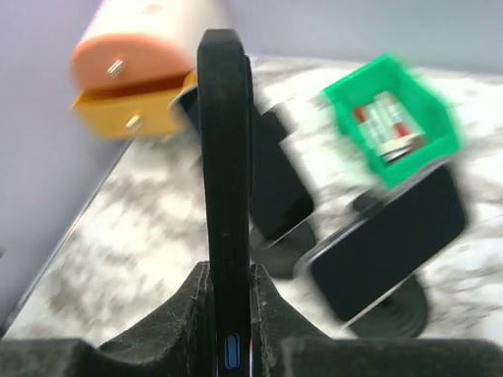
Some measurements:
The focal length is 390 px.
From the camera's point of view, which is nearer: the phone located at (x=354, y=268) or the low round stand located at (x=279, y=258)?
phone

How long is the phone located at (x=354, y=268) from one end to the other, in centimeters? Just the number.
13.7

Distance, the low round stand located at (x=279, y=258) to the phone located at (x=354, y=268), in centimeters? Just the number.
26.2

